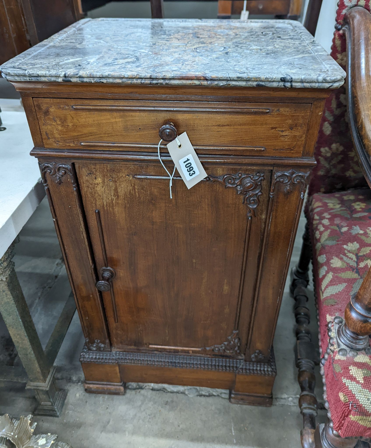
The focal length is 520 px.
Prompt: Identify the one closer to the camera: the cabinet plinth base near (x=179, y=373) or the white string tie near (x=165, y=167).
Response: the white string tie

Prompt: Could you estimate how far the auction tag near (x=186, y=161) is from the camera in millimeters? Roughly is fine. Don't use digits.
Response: seven hundred forty-eight millimetres

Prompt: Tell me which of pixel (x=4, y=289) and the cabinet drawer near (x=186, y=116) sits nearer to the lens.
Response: the cabinet drawer near (x=186, y=116)

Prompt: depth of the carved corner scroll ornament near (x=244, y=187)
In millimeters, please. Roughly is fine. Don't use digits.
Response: seven hundred eighty-two millimetres

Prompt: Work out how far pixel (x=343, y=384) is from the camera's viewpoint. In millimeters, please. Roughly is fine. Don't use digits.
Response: seven hundred fifteen millimetres

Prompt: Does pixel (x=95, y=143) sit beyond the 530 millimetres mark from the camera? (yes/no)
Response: yes

